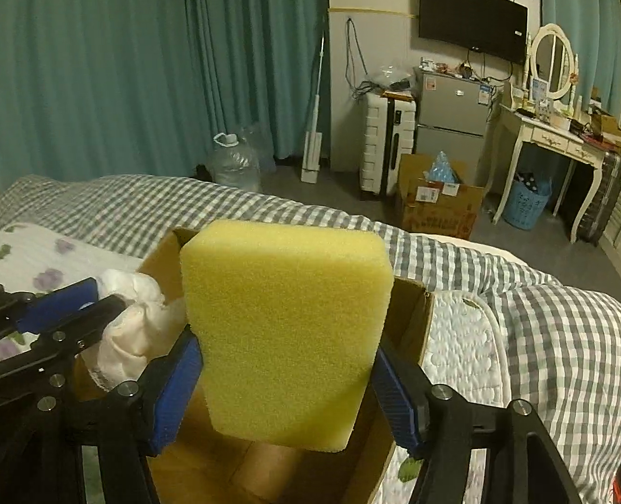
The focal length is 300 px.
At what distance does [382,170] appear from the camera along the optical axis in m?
1.600

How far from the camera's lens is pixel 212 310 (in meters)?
0.091

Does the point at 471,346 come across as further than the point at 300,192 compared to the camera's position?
No

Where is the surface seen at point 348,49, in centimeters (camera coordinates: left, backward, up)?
(-26.6, -153.5, 126.0)

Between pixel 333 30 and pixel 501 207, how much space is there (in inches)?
58.81

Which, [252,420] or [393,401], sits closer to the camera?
[393,401]

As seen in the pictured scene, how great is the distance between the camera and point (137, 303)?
0.459ft

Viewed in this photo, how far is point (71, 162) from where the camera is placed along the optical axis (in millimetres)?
927

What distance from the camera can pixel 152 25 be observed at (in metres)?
1.131

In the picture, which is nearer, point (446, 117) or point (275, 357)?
point (275, 357)

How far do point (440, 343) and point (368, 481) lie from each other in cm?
16.4

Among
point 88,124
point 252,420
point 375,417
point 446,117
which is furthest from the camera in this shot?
point 446,117

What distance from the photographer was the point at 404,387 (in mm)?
74

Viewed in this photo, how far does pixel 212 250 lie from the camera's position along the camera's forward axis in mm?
84

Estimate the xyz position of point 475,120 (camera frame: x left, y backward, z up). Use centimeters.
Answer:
(-91.5, -132.9, 70.7)

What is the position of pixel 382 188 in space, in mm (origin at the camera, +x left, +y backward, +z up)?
(-423, -1678, 370)

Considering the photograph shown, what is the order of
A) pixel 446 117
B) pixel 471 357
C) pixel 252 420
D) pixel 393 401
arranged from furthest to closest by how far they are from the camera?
pixel 446 117, pixel 471 357, pixel 252 420, pixel 393 401

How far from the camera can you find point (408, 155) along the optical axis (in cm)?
149.1

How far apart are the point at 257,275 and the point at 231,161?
1499 millimetres

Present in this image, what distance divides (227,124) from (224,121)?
3.4 cm

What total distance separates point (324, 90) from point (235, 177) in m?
0.866

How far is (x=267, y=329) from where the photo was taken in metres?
0.091

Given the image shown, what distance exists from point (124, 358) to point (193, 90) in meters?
2.085
